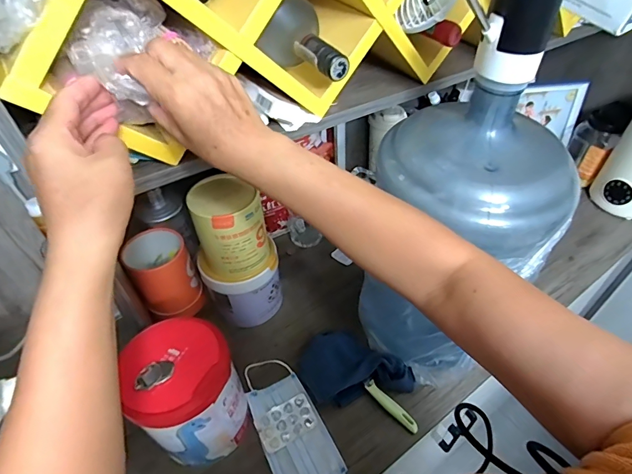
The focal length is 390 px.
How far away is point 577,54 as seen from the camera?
85.7 centimetres

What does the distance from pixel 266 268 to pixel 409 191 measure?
1.004 feet

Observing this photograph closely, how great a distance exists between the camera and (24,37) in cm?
30.9

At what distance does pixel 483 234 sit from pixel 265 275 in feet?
1.229

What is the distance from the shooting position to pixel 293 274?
0.788 meters

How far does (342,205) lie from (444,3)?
303mm

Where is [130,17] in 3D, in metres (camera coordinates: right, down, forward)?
(-0.148, -0.176, 0.329)

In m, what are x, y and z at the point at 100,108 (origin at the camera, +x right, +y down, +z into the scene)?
(-0.176, -0.106, 0.342)

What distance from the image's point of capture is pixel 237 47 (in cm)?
38.7

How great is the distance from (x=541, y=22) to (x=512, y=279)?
246mm

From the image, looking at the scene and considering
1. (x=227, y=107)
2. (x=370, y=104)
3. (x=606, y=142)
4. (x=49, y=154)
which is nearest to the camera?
(x=49, y=154)

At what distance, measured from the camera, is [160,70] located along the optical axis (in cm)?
31.5

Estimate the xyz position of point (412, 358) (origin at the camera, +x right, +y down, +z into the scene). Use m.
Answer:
(0.161, 0.201, 0.632)

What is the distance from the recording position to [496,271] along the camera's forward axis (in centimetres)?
31.1

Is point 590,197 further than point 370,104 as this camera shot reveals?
Yes

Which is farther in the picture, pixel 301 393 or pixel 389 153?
pixel 301 393

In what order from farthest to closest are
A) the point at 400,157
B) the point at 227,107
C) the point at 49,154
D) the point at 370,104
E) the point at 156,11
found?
1. the point at 370,104
2. the point at 400,157
3. the point at 156,11
4. the point at 227,107
5. the point at 49,154

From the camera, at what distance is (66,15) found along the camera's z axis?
31.2 cm

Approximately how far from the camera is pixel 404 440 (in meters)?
0.577

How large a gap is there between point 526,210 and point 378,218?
18.6cm

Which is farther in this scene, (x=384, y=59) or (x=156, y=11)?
(x=384, y=59)

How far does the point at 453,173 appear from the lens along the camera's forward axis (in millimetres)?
416

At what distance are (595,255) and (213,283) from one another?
814 mm
